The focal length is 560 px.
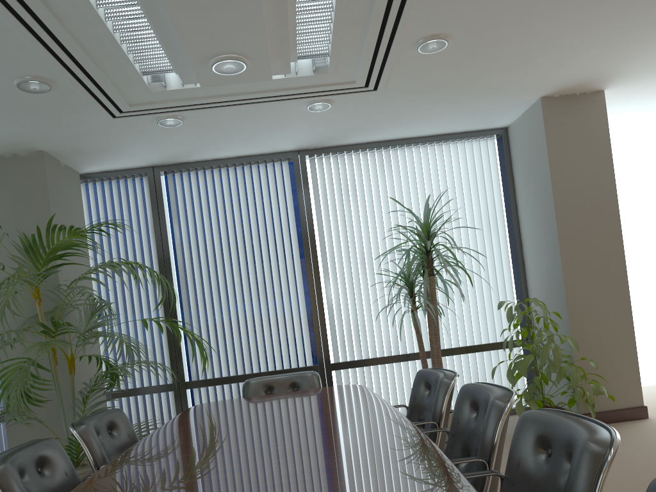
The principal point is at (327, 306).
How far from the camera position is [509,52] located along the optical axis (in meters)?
4.11

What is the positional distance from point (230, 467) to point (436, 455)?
833 millimetres

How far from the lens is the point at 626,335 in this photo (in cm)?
518

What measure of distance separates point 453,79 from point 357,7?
4.95ft

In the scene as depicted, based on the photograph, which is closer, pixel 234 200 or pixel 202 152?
pixel 202 152

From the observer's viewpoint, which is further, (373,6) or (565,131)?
(565,131)

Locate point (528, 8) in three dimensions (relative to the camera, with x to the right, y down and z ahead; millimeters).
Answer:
(1243, -1840, 3495)

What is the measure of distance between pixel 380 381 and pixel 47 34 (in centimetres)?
425

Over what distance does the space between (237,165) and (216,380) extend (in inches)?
89.4

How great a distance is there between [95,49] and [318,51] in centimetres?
140

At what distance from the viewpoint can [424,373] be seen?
3852 mm

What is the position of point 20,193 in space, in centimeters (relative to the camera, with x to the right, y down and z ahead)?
(-270, -99, 496)

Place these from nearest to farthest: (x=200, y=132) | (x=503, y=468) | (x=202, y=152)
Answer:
1. (x=503, y=468)
2. (x=200, y=132)
3. (x=202, y=152)

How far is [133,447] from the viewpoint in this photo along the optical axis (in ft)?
9.75

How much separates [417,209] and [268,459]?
167 inches

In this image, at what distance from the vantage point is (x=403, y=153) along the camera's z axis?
19.9 feet

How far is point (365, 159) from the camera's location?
605 cm

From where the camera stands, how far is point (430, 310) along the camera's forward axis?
5419mm

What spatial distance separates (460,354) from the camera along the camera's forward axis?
5.99 m

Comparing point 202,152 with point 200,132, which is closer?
point 200,132

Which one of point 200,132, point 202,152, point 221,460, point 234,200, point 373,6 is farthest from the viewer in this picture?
point 234,200

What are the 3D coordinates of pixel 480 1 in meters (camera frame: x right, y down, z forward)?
(0.90, -1.80, 3.34)

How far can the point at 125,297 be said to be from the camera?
234 inches
